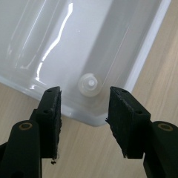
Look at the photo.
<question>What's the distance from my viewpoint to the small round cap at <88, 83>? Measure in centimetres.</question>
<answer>26.0</answer>
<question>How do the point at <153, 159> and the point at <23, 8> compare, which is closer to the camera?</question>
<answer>point at <153, 159></answer>
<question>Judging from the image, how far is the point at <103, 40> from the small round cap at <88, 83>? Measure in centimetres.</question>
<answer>7.7</answer>
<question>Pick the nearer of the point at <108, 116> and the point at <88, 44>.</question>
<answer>point at <108, 116></answer>
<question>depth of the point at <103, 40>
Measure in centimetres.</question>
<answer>27.1</answer>
